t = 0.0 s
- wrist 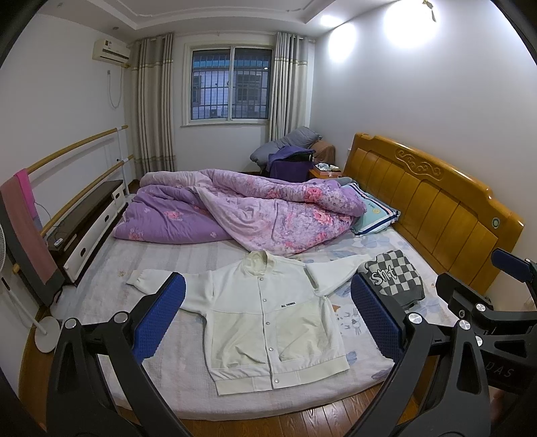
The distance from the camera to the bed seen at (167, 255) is 1014 millimeters.
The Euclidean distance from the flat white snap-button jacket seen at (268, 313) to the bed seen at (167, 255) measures 618 millimeters.
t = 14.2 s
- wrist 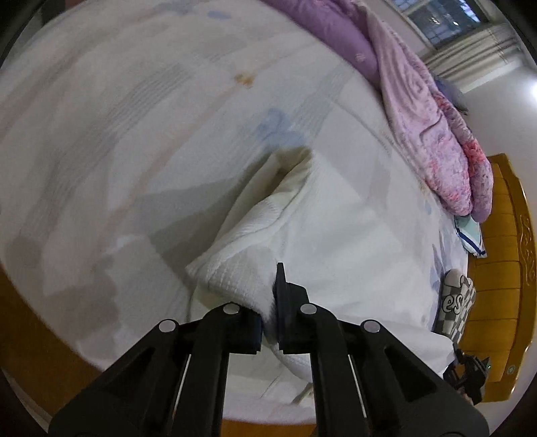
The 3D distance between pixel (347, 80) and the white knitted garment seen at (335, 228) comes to 442 millimeters.
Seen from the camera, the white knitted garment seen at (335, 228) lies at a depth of 280 millimeters.
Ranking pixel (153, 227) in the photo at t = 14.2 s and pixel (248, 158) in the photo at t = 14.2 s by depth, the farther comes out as pixel (248, 158) in the photo at t = 14.2 s.
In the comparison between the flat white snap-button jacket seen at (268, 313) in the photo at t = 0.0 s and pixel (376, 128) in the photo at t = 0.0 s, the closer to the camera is the flat white snap-button jacket seen at (268, 313) in the photo at t = 0.0 s.
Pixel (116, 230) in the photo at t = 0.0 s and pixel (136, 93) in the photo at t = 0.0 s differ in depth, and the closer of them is pixel (116, 230) in the photo at t = 0.0 s.
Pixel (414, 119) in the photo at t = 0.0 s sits 1184 millimeters from the camera.
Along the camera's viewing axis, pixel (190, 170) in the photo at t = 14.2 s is 219 millimeters out.
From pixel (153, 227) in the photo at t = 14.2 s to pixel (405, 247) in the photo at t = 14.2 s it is 509 millimeters.
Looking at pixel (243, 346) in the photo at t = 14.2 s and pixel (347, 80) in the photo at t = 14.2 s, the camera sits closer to pixel (243, 346) in the photo at t = 14.2 s.
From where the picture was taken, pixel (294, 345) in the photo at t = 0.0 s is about 653 millimeters away.
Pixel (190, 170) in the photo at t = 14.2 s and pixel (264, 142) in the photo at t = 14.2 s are 108 millimeters apart.
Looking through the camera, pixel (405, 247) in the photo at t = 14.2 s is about 420 millimeters away.
